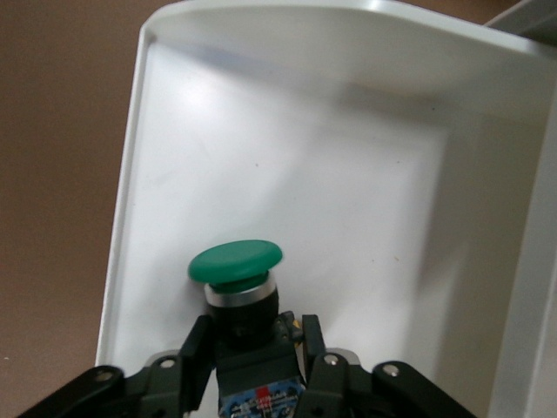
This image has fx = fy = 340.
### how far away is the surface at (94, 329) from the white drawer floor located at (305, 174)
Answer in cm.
Around 18.4 centimetres

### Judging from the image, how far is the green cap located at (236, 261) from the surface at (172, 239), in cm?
Around 3.7 centimetres

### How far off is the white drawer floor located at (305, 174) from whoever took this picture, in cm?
Around 15.6 centimetres

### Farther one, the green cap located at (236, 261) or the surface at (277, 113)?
The surface at (277, 113)

